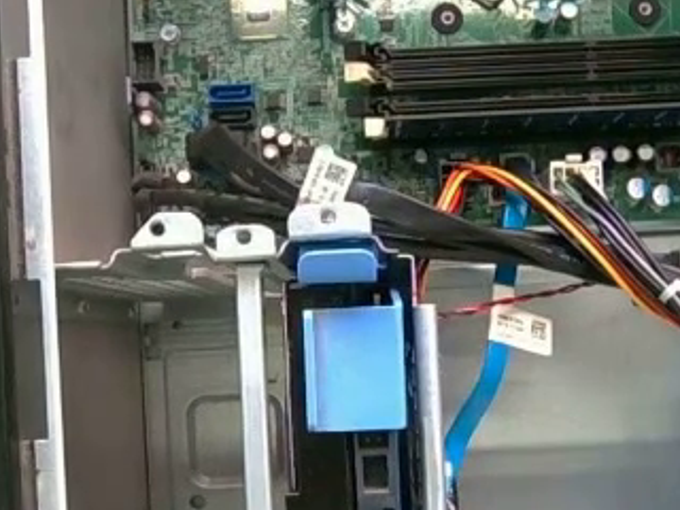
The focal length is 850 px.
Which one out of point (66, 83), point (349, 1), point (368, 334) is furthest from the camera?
point (349, 1)

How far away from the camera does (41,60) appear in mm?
174

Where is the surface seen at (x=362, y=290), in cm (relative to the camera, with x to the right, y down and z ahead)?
(0.5, 0.8, 18.2)

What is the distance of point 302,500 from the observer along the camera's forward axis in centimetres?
17.8

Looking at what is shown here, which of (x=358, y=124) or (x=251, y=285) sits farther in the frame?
(x=358, y=124)

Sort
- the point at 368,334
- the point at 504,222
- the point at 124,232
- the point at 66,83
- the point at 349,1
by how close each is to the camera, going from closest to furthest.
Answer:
the point at 368,334 < the point at 66,83 < the point at 504,222 < the point at 124,232 < the point at 349,1

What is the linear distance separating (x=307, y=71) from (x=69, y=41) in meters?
0.094

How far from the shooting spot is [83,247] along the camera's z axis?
10.10 inches

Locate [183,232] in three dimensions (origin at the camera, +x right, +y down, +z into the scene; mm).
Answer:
(-32, -4, 178)

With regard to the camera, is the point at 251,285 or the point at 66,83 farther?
the point at 66,83

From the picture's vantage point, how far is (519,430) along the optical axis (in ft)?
1.079

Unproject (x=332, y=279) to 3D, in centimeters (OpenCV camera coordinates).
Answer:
(-0.1, 0.5, 17.4)

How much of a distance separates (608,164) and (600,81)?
30mm

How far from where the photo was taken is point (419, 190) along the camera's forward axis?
32.0 centimetres

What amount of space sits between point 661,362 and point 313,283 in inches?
8.19

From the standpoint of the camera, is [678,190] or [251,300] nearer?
[251,300]

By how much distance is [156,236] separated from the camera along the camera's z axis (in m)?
0.182

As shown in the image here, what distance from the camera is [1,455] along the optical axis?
15.9cm

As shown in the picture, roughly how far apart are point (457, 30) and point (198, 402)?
0.173 metres

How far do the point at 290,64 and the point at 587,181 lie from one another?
4.68 inches

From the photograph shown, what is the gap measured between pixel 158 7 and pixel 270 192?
112mm

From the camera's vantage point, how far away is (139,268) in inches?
7.86

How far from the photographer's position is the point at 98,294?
0.269 m
